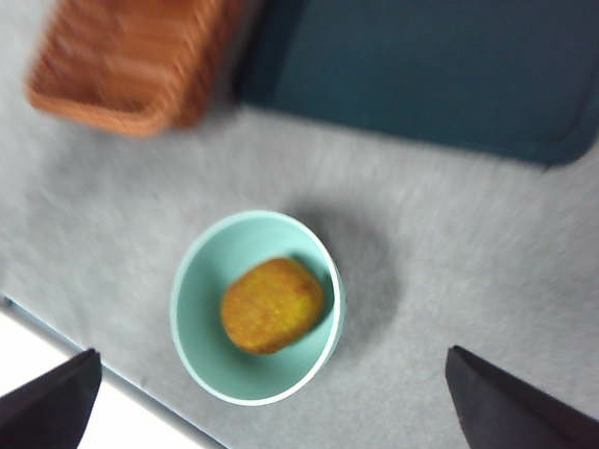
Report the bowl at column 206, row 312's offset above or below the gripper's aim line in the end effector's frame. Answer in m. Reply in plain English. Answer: Shift 0.092 m down.
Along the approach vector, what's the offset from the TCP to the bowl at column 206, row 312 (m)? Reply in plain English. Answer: Roughly 0.193 m.
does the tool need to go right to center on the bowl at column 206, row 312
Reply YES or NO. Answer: NO
